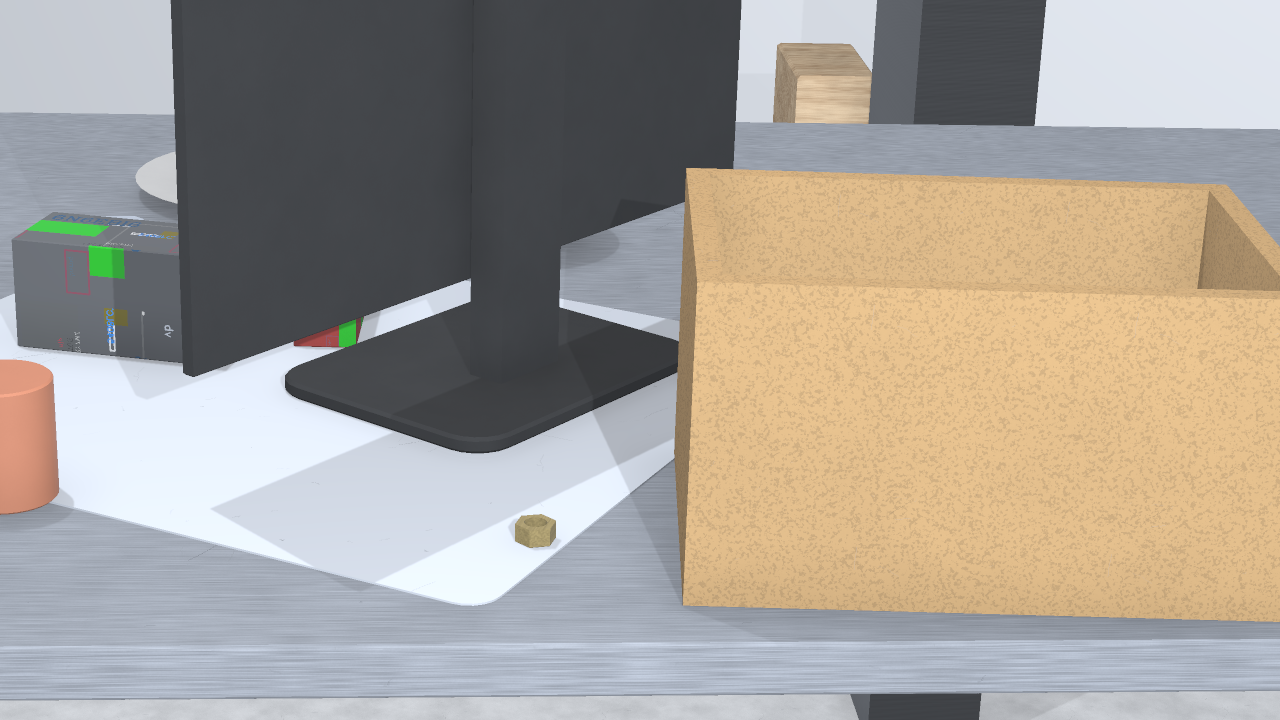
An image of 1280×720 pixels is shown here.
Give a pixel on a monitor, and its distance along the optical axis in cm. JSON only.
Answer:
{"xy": [436, 191], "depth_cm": 140.3}

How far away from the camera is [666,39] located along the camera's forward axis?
1555 mm

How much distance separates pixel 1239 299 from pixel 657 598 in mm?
320

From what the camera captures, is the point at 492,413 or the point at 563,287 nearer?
the point at 492,413

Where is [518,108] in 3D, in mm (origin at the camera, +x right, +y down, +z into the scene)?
(-71, -147, 1404)

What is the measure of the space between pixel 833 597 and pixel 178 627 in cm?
32.2

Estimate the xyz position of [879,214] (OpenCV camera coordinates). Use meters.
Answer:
(0.132, -0.080, 1.326)

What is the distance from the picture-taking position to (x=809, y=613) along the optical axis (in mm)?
1199

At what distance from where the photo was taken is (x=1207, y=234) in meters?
1.323

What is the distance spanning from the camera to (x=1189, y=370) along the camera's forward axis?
3.802 feet

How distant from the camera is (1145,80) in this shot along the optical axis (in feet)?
12.654

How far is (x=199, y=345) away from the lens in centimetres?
127.5

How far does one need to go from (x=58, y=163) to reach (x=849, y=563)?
0.950 meters

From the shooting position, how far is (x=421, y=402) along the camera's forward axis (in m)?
1.420

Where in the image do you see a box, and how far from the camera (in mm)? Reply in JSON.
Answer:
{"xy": [99, 286], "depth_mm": 1489}

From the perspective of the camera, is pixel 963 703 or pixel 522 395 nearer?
pixel 522 395

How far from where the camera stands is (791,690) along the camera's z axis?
117.6cm

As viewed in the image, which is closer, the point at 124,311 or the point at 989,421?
the point at 989,421

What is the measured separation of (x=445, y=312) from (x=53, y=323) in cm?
24.9
